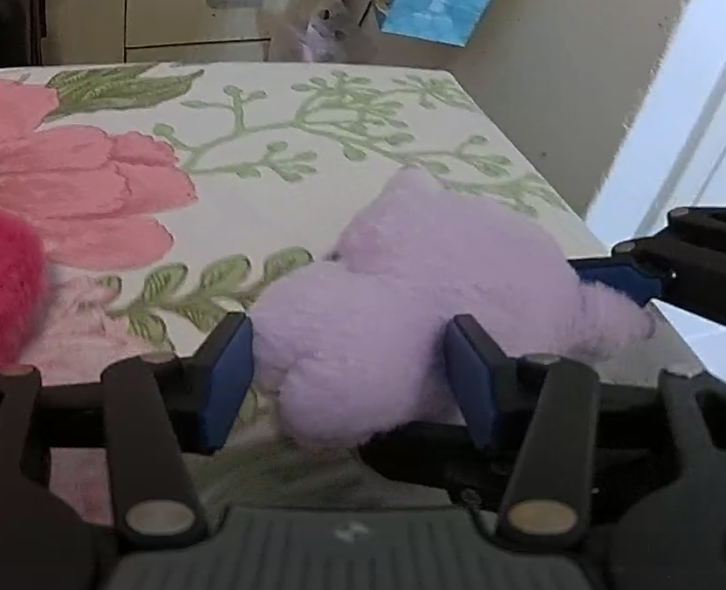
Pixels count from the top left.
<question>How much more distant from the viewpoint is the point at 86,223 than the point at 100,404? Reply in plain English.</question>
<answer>Close to 12 centimetres.</answer>
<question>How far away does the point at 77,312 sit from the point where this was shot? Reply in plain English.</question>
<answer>I'd estimate 19 centimetres.</answer>
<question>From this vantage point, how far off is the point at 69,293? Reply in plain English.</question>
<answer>Approximately 19 centimetres.</answer>
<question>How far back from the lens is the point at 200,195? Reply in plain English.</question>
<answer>It's 23 centimetres away.</answer>
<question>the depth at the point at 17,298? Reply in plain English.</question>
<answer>I'd say 15 centimetres.</answer>
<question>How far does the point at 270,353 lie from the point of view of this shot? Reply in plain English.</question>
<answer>About 15 centimetres from the camera.</answer>
